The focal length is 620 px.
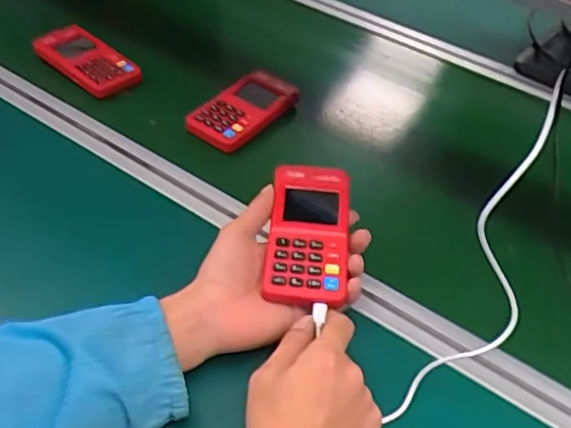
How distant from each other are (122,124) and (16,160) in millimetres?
124

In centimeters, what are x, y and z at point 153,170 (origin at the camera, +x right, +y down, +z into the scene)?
(-13.9, -4.6, 65.3)

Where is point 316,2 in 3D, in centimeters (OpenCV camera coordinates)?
(4.6, -31.5, 92.6)

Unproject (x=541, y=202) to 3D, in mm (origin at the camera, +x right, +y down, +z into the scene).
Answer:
(315, -15, 769)

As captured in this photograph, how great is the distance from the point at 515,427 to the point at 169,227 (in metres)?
0.369

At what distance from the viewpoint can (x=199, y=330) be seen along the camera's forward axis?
481 mm

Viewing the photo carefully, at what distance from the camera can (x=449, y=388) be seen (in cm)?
49.1

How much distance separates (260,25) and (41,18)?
33.1 cm

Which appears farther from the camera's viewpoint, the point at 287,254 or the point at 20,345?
the point at 287,254

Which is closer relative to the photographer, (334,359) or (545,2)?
(334,359)

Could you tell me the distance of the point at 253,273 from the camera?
0.510 metres

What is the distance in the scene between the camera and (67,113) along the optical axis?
693mm

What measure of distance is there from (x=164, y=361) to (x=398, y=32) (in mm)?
635

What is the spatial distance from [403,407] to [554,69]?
622 mm

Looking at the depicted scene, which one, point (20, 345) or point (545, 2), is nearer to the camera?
point (20, 345)

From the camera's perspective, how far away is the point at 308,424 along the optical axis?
0.412m

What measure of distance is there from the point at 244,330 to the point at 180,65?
453 millimetres

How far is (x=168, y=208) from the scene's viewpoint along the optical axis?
0.634 meters

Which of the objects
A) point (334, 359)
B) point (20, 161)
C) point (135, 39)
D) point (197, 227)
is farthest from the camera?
point (135, 39)

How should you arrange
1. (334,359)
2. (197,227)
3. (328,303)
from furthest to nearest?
(197,227) > (328,303) > (334,359)

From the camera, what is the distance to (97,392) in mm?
420

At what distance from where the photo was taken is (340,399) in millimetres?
420

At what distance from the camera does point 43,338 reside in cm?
44.5
